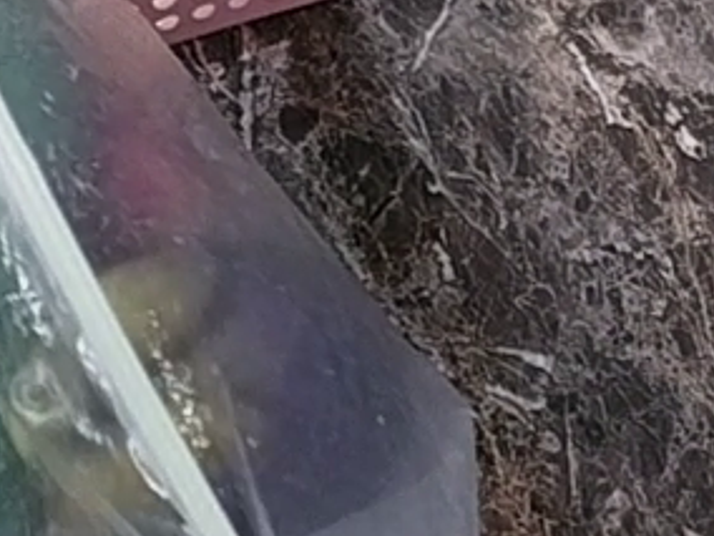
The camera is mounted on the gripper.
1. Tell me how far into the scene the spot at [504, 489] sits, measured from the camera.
0.309 meters
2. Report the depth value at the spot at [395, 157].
0.344 meters
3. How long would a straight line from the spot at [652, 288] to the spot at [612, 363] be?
0.038 meters
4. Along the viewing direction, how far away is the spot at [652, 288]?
0.341 meters
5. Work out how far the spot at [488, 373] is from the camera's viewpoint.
0.321 meters
